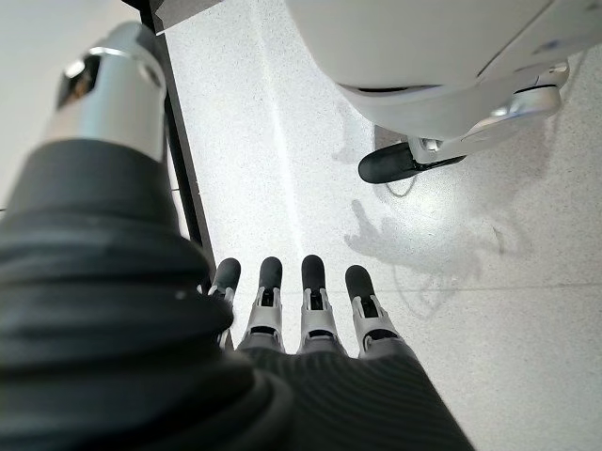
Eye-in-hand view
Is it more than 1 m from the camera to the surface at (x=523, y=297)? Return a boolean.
False

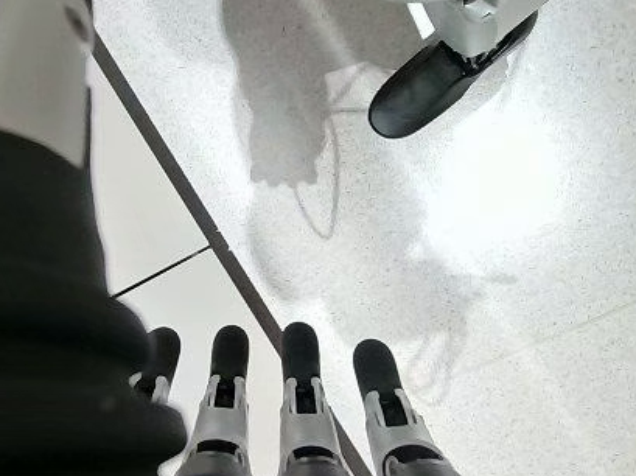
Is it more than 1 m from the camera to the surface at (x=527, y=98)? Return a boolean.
False

